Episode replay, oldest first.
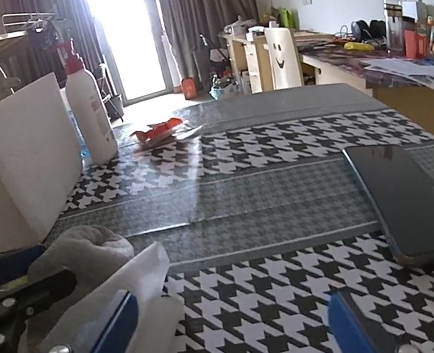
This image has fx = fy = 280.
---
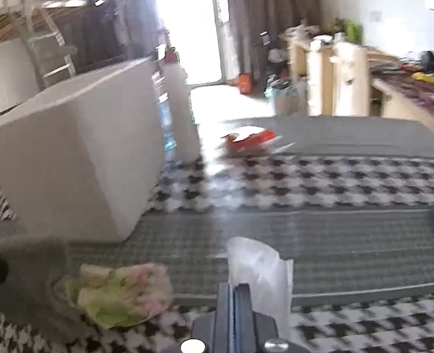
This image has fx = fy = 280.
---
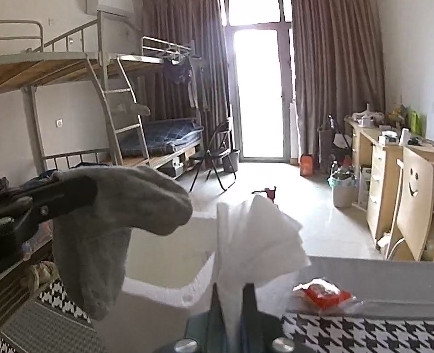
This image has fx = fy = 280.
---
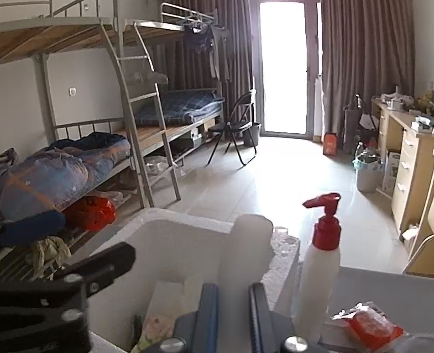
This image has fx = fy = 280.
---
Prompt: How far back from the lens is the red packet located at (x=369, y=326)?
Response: 27.1cm

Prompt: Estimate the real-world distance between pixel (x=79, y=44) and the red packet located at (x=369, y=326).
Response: 280.6cm

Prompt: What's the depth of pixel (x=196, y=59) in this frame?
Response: 369.0cm

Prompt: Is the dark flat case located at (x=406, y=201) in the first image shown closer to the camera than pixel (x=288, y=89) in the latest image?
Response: yes

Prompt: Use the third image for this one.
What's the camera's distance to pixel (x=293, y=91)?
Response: 364.1cm

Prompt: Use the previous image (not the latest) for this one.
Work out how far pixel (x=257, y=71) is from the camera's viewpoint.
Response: 371.6cm

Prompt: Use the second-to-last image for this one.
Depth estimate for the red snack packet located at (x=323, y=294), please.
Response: 38.4cm

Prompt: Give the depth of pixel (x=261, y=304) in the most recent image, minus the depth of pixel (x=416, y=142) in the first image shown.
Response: -19.5cm

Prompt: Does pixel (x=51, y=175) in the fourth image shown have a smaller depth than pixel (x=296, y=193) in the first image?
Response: no

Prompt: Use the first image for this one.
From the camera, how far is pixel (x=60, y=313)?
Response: 15.5cm

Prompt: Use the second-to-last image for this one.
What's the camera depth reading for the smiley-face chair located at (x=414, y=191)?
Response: 95.8cm

